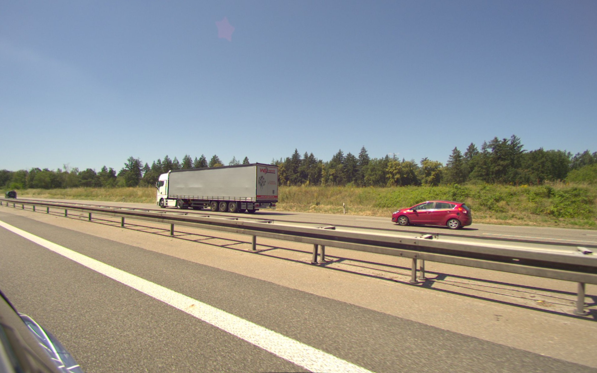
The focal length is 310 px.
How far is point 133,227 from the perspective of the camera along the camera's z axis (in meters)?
11.7

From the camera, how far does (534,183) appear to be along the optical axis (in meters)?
24.4

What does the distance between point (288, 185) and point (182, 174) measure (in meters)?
12.9

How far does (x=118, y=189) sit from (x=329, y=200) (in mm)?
58220

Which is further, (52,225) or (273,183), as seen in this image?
(273,183)

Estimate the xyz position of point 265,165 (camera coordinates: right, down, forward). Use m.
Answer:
(-2.17, -1.45, 23.64)

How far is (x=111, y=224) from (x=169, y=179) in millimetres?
21142

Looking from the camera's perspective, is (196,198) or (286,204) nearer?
(286,204)

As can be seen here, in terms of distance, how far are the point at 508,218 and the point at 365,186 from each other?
19337mm

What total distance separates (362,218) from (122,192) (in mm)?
60452

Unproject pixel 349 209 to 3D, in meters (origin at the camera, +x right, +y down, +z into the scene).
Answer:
(5.32, 2.23, 29.68)

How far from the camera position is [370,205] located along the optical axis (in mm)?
28966

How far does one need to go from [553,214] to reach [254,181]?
20856 mm

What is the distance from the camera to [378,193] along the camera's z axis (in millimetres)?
30527

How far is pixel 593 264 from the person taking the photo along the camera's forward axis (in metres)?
3.32

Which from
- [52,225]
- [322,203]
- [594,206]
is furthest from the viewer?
[322,203]

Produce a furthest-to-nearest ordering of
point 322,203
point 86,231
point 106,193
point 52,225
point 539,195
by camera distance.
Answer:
point 106,193 → point 322,203 → point 539,195 → point 52,225 → point 86,231

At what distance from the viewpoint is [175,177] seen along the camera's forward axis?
32.3m

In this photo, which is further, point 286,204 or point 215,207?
point 215,207

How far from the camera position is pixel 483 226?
14.6m

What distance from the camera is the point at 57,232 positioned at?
1048 cm

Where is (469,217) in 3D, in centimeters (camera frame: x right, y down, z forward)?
(838, 149, 1480)

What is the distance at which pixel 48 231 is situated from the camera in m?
10.6
